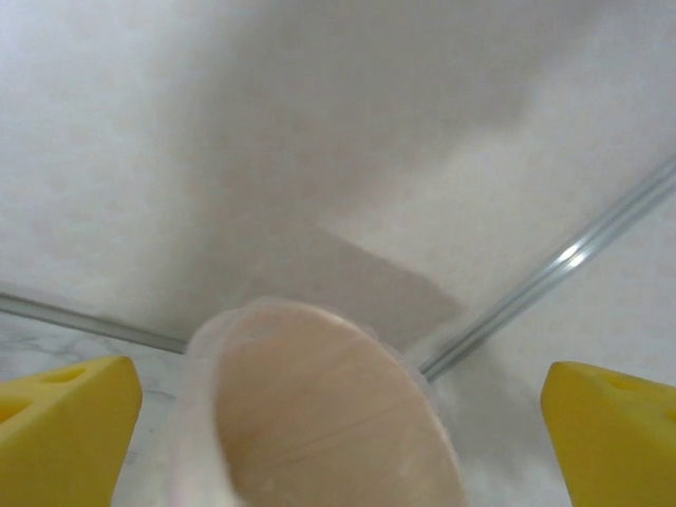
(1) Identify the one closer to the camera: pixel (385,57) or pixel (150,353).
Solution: pixel (385,57)
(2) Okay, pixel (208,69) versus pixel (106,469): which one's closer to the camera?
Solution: pixel (106,469)
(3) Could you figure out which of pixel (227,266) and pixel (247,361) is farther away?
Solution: pixel (227,266)
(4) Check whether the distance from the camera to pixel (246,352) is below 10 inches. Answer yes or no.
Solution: no
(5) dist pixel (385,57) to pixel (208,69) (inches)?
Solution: 7.4
